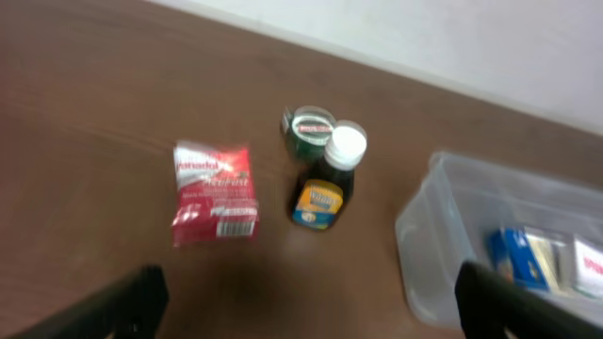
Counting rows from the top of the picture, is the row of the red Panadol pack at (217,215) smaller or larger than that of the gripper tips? The row number is smaller for the red Panadol pack at (217,215).
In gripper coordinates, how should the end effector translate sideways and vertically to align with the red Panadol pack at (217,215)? Move 6.9 cm left and 6.9 cm down.
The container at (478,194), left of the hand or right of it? I'd say right.
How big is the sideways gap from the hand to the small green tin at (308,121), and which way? Roughly 0.6 cm right.
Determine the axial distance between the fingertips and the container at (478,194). 19.0 cm forward.
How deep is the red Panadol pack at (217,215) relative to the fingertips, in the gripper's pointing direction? About 13.5 cm, forward only.
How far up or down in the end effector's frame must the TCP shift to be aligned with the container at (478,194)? It's 8.2 cm down in the gripper's frame.
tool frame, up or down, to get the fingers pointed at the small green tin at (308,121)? Move down.
